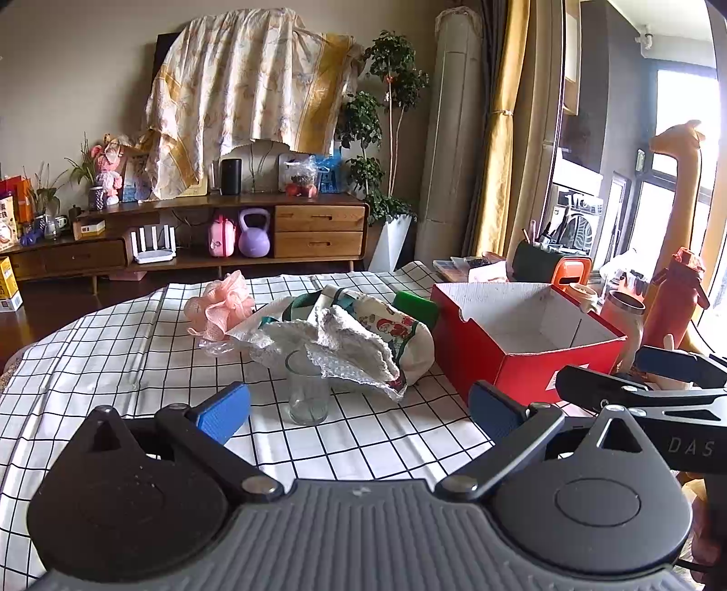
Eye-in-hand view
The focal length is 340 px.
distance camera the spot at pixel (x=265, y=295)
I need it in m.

0.68 m

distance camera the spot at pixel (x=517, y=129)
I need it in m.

1.65 m

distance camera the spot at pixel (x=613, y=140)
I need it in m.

1.90 m

